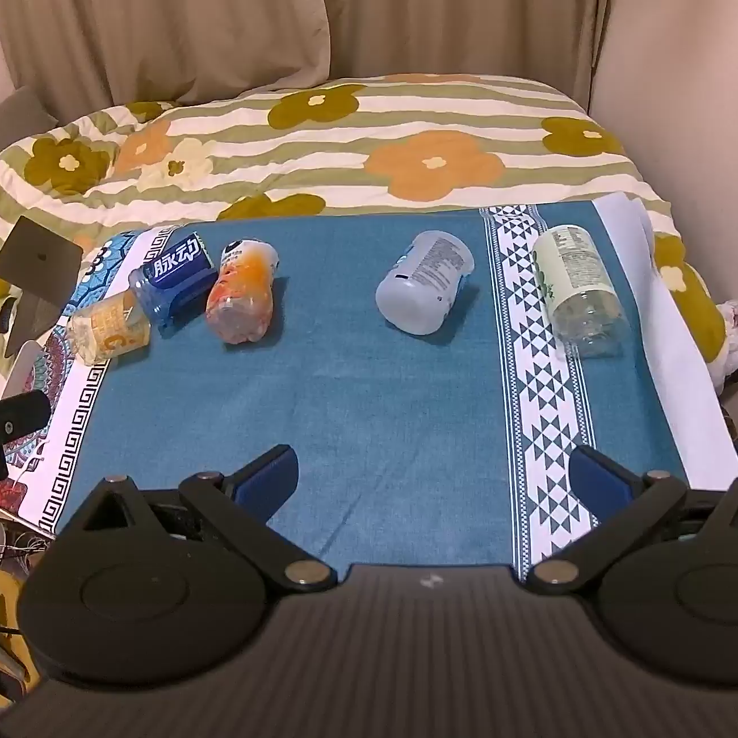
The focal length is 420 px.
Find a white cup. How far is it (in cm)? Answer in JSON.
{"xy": [425, 281], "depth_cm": 32.1}
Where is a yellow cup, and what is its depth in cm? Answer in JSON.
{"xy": [110, 332], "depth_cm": 30.9}
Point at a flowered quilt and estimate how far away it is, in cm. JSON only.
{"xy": [368, 154], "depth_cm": 85.4}
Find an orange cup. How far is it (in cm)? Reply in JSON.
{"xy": [242, 298], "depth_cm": 31.9}
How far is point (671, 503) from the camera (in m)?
0.071
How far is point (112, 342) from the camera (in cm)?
31.4
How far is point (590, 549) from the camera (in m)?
0.062
